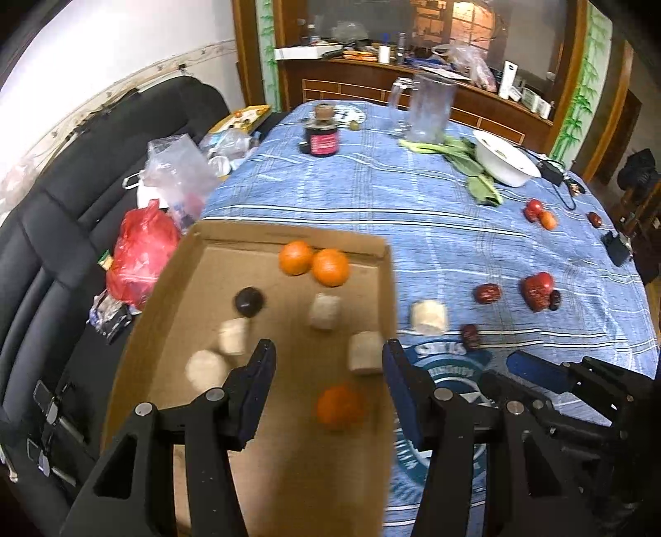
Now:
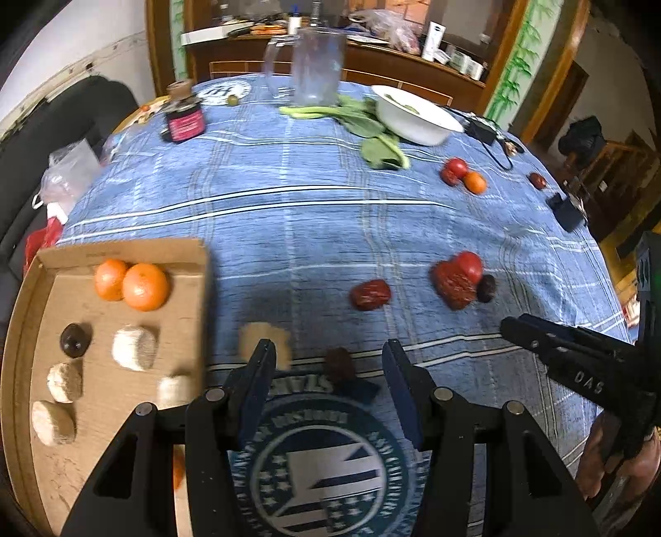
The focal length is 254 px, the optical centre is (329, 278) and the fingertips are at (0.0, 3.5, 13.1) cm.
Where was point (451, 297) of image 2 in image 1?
[534, 301]
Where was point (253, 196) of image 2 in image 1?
[406, 214]
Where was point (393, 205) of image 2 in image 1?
[498, 234]
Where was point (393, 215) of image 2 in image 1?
[497, 241]
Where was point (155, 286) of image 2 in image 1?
[343, 267]
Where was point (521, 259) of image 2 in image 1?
[578, 283]
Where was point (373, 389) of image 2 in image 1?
[489, 356]
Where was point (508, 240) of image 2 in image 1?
[570, 267]
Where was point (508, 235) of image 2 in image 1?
[570, 263]
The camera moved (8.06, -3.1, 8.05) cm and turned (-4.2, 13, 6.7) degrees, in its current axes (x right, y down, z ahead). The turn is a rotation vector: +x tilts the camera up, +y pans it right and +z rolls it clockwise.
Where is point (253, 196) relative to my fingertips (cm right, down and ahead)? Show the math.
Same point in image 1: (406, 214)
Lens distortion: too large to triangulate
Depth by eye ≈ 20.7 cm
Right of the camera ≈ -6.6 cm
Down from the camera ≈ -7.1 cm
Offset = (right, down, depth) − fingertips = (-6.6, -7.1, 20.7) − (0.0, 3.5, 13.1) = (-6.6, -10.6, 7.6) cm
Between the fingers? no
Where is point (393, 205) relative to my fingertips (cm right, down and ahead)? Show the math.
Same point in image 1: (498, 234)
Lens distortion: too large to triangulate
Depth by eye ≈ 21.9 cm
Right of the camera ≈ 5.8 cm
Down from the camera ≈ -6.6 cm
Offset = (right, down, depth) − fingertips = (5.8, -6.6, 21.9) − (0.0, 3.5, 13.1) = (5.8, -10.1, 8.8) cm
Between the fingers? no
